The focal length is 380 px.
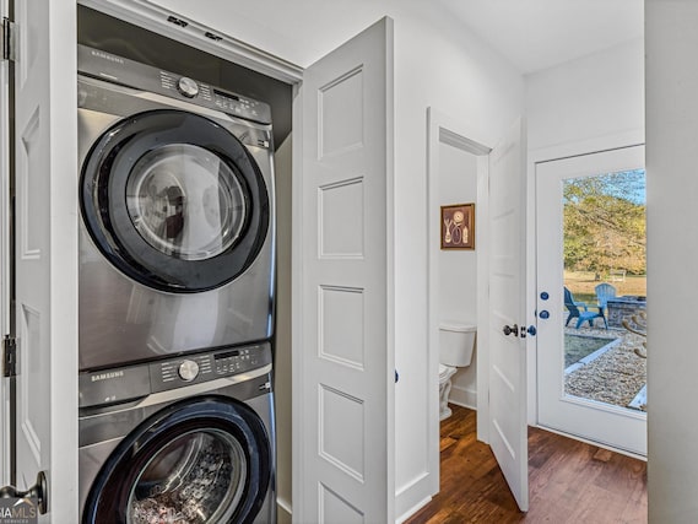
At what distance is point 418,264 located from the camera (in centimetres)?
206

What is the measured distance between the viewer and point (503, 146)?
7.61 ft

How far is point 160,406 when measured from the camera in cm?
121

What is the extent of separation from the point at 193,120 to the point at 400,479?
187 cm

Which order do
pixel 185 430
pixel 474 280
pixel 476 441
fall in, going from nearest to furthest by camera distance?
pixel 185 430
pixel 476 441
pixel 474 280

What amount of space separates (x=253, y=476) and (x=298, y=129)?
1.35 meters

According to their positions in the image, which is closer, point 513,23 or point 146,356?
point 146,356

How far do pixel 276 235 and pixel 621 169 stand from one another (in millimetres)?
2467

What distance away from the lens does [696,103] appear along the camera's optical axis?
22 centimetres

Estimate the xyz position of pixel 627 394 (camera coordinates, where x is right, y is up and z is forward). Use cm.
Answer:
(196, -93, 264)

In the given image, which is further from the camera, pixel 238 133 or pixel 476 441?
pixel 476 441

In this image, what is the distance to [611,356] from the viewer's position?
107 inches

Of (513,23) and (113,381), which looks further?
(513,23)

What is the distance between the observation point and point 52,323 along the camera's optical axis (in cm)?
64

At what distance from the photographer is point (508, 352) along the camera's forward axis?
222cm

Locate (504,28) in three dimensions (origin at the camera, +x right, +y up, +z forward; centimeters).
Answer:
(101, 152, 245)

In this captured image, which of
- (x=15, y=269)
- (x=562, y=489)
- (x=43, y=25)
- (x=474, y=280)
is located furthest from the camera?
(x=474, y=280)

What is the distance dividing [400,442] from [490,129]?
6.89 ft

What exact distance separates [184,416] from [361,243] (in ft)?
2.63

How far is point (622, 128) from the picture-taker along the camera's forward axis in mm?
2588

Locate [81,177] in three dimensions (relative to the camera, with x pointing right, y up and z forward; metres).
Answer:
(-0.75, 0.24, 1.06)

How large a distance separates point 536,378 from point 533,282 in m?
0.77

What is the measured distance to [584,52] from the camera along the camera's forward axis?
8.86ft
